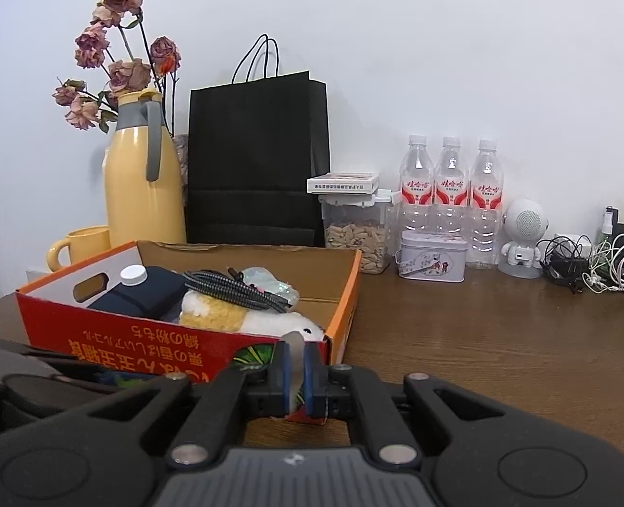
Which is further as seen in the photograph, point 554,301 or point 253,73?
point 253,73

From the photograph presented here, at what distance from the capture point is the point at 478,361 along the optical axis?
29.9cm

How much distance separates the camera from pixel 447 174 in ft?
1.886

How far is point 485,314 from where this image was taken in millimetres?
401

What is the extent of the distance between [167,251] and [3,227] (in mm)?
1281

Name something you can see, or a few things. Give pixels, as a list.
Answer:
- thin translucent strip (295,347)

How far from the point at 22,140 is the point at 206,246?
1114mm

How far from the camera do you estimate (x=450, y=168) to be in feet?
1.886

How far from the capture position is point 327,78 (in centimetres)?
62.3

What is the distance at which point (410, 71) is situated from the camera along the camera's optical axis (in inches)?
22.66

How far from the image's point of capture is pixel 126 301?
315 mm

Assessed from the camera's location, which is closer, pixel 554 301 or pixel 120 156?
pixel 554 301

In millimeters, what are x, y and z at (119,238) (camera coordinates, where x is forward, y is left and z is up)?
(528, 320, 27)

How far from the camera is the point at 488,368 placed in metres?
0.286

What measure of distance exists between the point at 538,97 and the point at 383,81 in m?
0.299

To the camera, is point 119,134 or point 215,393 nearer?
point 215,393

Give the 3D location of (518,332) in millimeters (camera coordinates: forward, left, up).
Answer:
(350, -237, -88)

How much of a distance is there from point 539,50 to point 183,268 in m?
0.737
